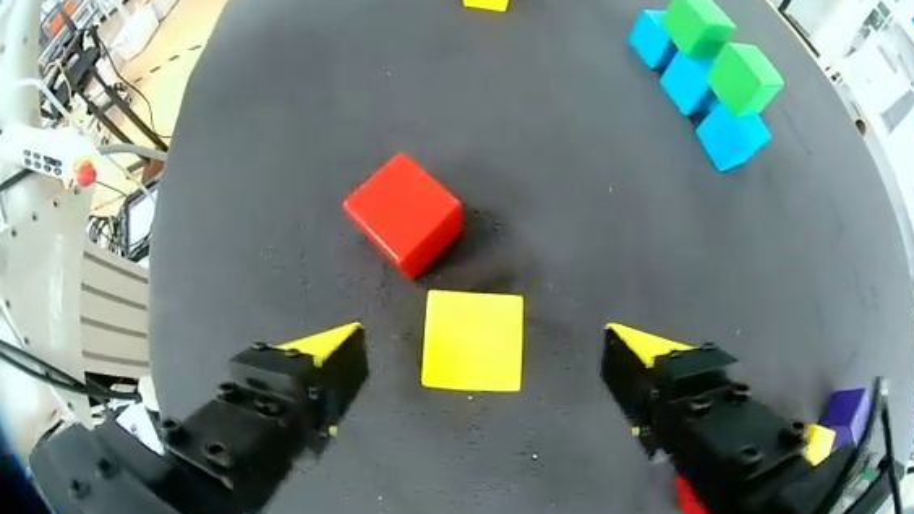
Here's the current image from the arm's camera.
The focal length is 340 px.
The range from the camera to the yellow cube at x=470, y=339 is 9.3 cm.
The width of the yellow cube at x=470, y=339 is 2.9 cm.
